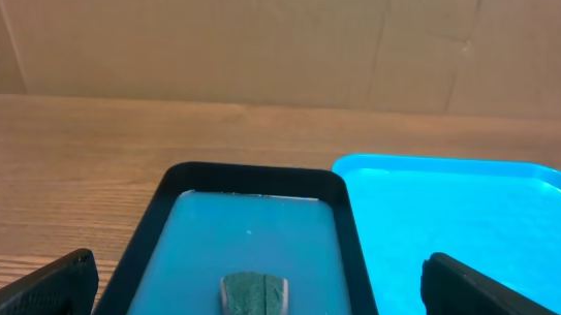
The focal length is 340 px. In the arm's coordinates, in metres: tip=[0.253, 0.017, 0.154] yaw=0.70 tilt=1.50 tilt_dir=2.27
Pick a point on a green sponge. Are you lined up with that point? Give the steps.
Green sponge: pixel (253, 291)
Going straight down, the gripper lands: below the picture
Gap right in the picture ~ 0.002 m
Gap up in the picture ~ 0.094 m
Picture right, in the arm's axes = (cos(yaw), sin(yaw)) = (cos(0.70), sin(0.70)) = (0.765, 0.644)
Picture up, in the arm's axes = (-sin(yaw), cos(yaw)) = (-0.644, 0.765)
Move = gap right * picture right + gap up * picture up = 0.002 * (0.765, 0.644) + 0.094 * (-0.644, 0.765) = (-0.059, 0.073) m
Goal = tip + move = (0.253, 0.017) + (-0.059, 0.073) = (0.194, 0.090) m
Distance to move = sqrt((-0.059)**2 + 0.073**2) = 0.094 m
Lined up (within 0.02 m)? 0.094 >= 0.02, so no
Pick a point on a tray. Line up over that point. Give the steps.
Tray: pixel (494, 213)
Going straight down, the gripper lands: below the picture
Gap right in the picture ~ 0.266 m
Gap up in the picture ~ 0.217 m
Picture right, in the arm's axes = (cos(yaw), sin(yaw)) = (cos(0.70), sin(0.70)) = (0.765, 0.644)
Picture up, in the arm's axes = (-sin(yaw), cos(yaw)) = (-0.644, 0.765)
Move = gap right * picture right + gap up * picture up = 0.266 * (0.765, 0.644) + 0.217 * (-0.644, 0.765) = (0.064, 0.337) m
Goal = tip + move = (0.253, 0.017) + (0.064, 0.337) = (0.317, 0.354) m
Distance to move = sqrt(0.064**2 + 0.337**2) = 0.343 m
Lined up already (within 0.02 m)? 0.343 >= 0.02, so no
